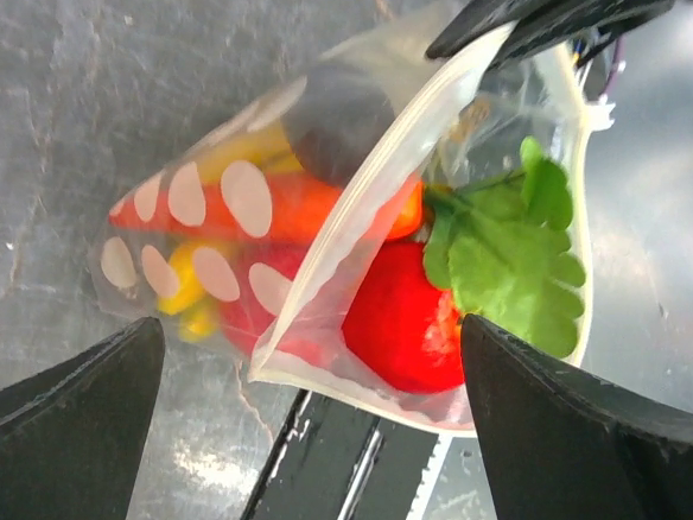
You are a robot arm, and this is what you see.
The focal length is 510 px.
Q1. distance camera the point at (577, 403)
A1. roughly 8.6 cm

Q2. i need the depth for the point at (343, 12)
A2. roughly 40.5 cm

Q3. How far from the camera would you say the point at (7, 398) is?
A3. roughly 8.4 cm

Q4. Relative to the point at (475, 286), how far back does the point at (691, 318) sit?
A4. roughly 30.4 cm

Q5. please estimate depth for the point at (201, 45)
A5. roughly 35.7 cm

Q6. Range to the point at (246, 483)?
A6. roughly 34.9 cm

